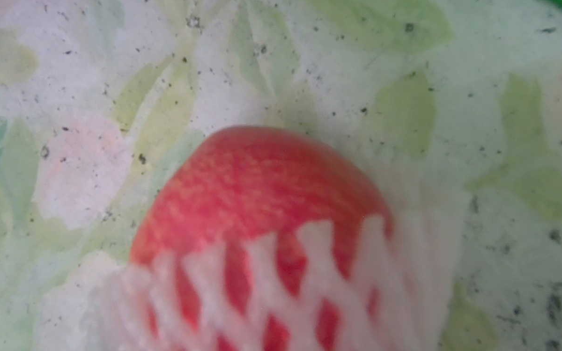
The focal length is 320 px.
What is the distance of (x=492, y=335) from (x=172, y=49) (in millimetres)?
148

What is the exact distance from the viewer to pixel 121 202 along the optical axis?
10.8 centimetres

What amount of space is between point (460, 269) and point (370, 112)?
0.060 meters

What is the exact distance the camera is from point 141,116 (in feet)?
0.361

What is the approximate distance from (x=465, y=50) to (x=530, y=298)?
0.085 metres

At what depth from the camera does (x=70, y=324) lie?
106 millimetres

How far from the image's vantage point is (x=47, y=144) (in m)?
0.107

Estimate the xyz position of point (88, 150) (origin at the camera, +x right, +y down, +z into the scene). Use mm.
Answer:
(-70, -8, 108)

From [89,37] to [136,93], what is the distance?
0.088 feet

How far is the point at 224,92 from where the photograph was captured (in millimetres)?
113

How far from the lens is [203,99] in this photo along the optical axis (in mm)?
112

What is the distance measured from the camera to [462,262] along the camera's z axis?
0.118 metres

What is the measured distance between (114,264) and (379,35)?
4.85 inches

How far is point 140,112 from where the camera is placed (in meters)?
0.110

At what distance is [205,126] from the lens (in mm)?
112

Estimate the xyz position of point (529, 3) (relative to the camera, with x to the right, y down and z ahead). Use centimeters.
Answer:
(9.1, -6.0, 12.4)

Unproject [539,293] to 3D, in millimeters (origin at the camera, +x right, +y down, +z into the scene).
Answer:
(89, 38, 120)

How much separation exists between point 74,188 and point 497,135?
154mm
